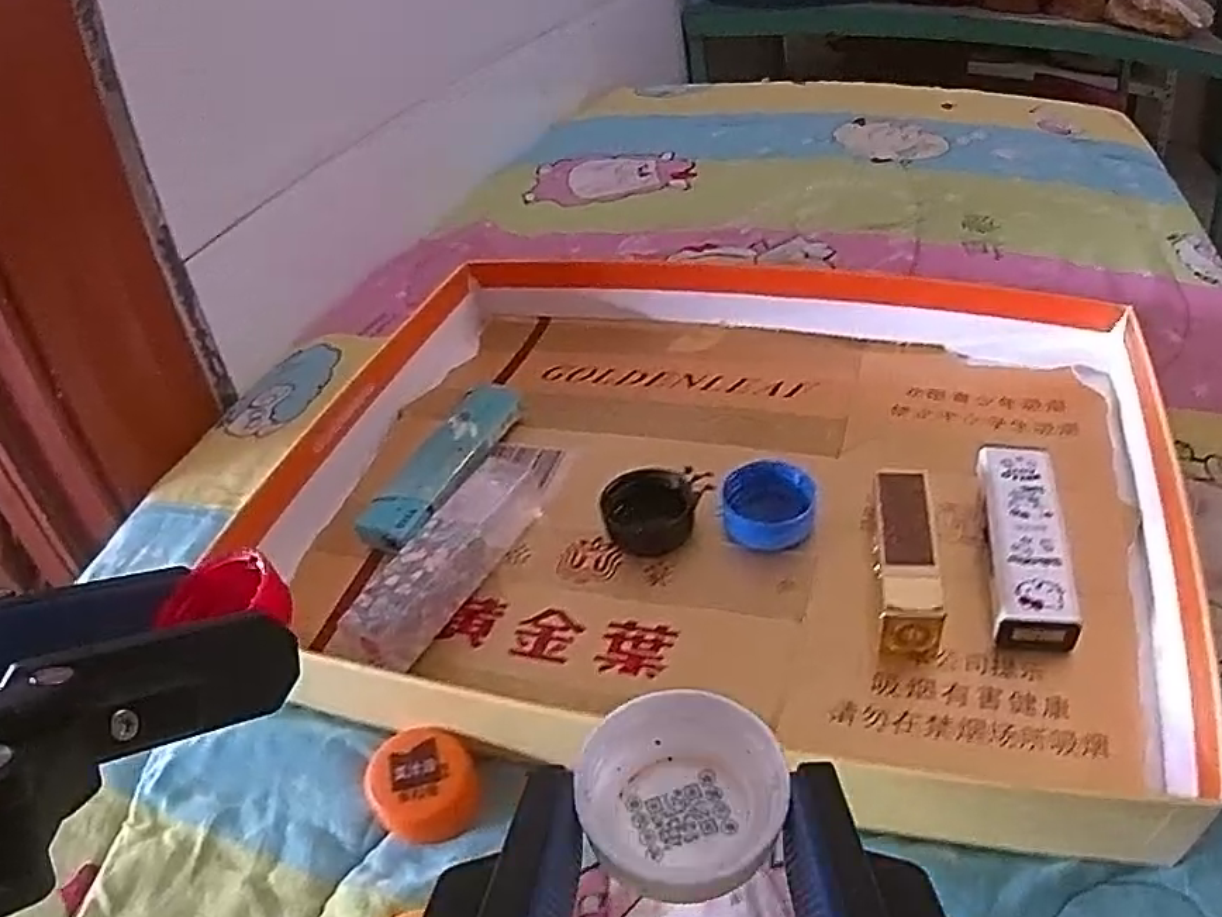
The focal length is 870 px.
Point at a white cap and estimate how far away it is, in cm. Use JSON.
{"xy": [683, 809], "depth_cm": 11.7}
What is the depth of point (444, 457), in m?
0.30
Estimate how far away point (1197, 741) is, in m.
0.19
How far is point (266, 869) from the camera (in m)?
0.21
